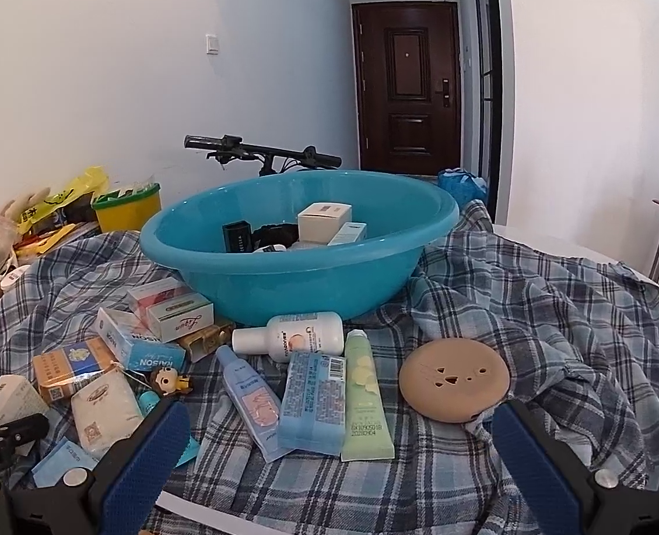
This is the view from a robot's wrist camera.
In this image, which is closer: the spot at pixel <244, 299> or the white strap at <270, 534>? The white strap at <270, 534>
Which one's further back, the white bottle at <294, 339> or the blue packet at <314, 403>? The white bottle
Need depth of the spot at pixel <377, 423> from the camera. About 213 millimetres
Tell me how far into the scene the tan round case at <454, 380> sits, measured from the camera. About 233 millimetres
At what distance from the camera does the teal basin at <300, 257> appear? About 240 millimetres
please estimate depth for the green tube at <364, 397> About 231 millimetres
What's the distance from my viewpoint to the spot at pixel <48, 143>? About 670 millimetres
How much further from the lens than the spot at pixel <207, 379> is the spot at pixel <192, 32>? About 862 millimetres
